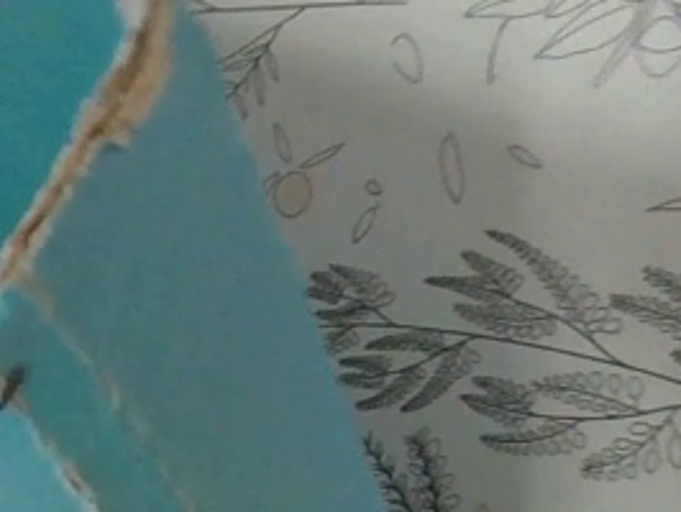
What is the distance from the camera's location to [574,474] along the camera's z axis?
0.512 feet

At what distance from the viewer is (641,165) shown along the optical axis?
6.37 inches

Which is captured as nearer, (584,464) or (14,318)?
(14,318)

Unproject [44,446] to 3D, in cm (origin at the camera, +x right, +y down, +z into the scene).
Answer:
(-1.9, 1.2, 6.2)

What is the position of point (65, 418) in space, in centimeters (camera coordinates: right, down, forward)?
(-1.7, 1.0, 6.2)

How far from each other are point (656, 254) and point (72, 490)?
4.51 inches

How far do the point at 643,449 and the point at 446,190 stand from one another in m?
0.06

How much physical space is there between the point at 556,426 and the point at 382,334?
0.123 ft

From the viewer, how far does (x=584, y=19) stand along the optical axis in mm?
173

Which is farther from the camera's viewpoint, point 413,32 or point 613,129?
point 413,32

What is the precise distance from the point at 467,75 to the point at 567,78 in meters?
0.02

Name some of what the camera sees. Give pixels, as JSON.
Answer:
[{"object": "box", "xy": [149, 436]}]

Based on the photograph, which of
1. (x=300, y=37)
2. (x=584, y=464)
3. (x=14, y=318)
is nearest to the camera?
(x=14, y=318)

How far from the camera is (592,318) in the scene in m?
0.16

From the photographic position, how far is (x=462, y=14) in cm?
18.7

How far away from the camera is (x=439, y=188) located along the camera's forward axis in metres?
0.18

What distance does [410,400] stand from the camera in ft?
0.57

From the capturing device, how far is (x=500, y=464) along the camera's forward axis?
163 mm
